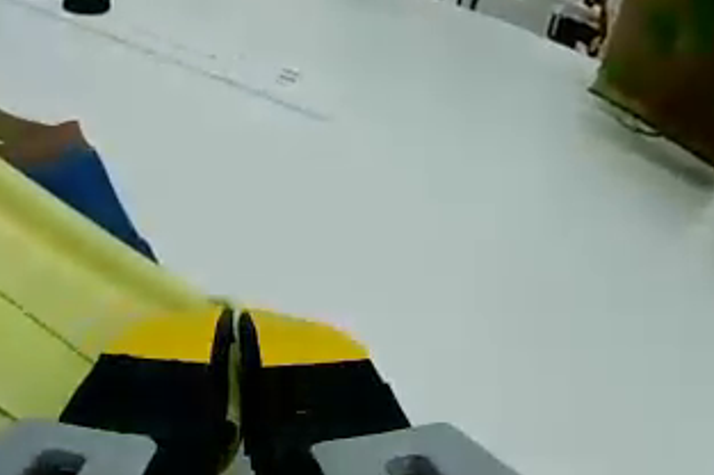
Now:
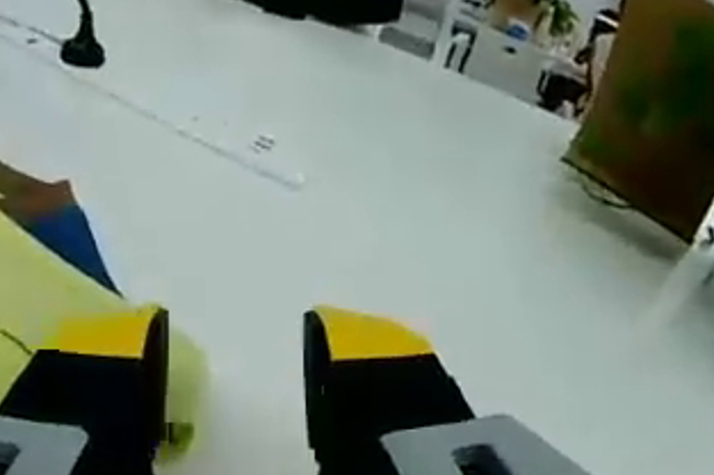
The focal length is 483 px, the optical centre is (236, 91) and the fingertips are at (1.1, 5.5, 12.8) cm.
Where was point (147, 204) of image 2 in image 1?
[165, 141]
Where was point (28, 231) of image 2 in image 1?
[35, 180]
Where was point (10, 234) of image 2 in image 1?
[17, 187]
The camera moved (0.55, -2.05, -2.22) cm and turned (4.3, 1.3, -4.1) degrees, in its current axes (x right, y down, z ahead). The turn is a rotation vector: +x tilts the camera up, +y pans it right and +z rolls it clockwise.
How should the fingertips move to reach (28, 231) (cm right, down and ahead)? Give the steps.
In image 1: (35, 180)
Lens distortion: too large to triangulate
Depth ≈ 18.0 cm
Right of the camera ≈ -8.6 cm
Down from the camera ≈ 5.8 cm
Offset = (right, down, depth) − fingertips = (-8.6, 5.8, 18.0) − (1.1, 5.5, 12.8) = (-9.7, 0.3, 5.2) cm
Between the fingers? no
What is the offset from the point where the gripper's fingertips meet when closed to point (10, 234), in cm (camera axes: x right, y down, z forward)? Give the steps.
In image 1: (17, 187)
Lens distortion: too large to triangulate
Depth ≈ 17.4 cm
Right of the camera ≈ -9.2 cm
Down from the camera ≈ 5.8 cm
Offset = (right, down, depth) − fingertips = (-9.2, 5.8, 17.4) − (1.1, 5.5, 12.8) = (-10.3, 0.3, 4.6) cm
Between the fingers? no
